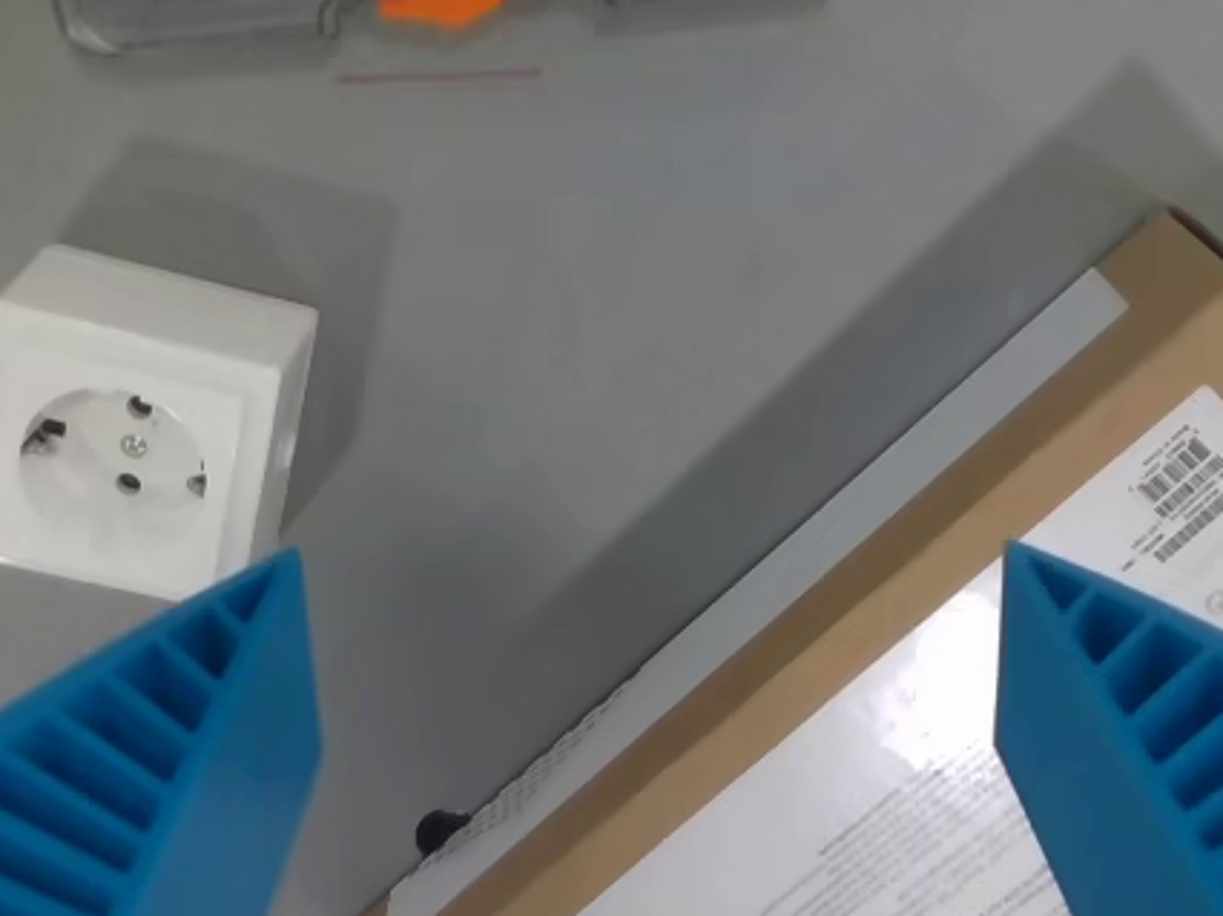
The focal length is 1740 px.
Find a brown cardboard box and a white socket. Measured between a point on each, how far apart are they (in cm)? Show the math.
Brown cardboard box: pixel (1198, 325), depth ≈ 35.4 cm
White socket: pixel (139, 417), depth ≈ 38.9 cm
Offset in the image plane ≈ 22.5 cm
Depth offset = 38.9 - 35.4 = 3.5 cm
Total distance = sqrt(offset in the image plane^2 + depth offset^2) = sqrt(22.5^2 + 3.5^2) = 22.8 cm
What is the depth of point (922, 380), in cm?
42.2
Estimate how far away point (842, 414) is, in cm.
42.6
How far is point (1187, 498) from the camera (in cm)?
36.9
